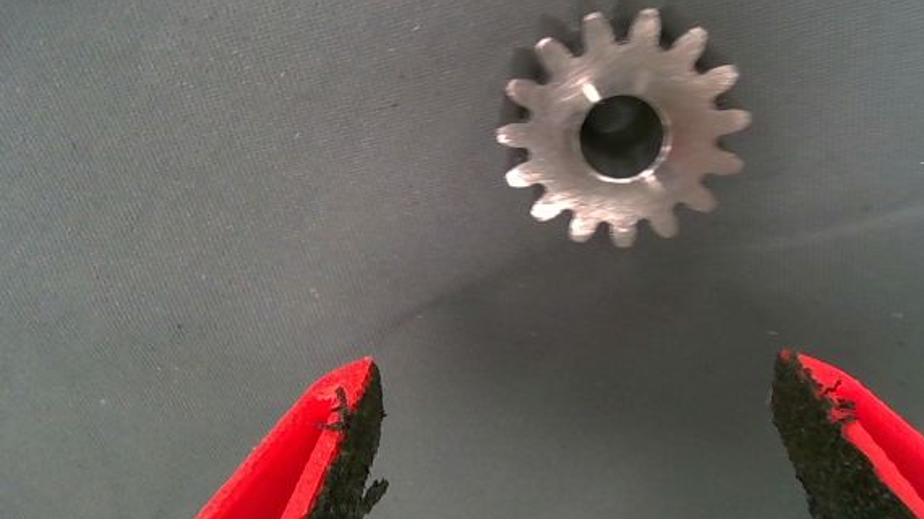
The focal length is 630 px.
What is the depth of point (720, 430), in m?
0.164
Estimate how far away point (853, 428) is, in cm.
7.8
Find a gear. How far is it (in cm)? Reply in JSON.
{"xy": [628, 93], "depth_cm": 10.3}
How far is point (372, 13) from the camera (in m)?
0.120
